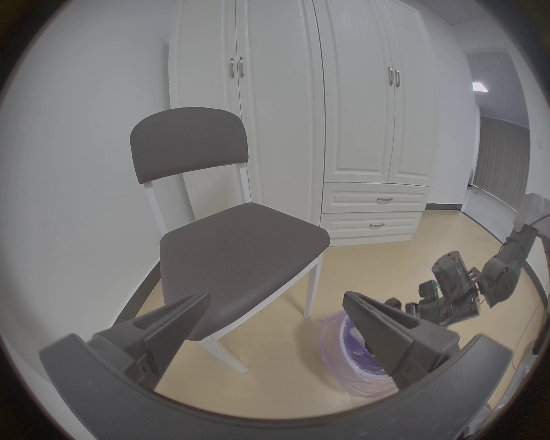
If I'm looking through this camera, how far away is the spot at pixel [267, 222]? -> around 17 inches
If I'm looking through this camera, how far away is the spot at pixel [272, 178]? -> around 30 inches
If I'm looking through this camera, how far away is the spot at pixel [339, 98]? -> around 21 inches
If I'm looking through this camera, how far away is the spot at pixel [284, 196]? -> around 32 inches
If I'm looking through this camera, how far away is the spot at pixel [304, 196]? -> around 32 inches
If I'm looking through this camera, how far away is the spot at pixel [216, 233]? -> around 15 inches
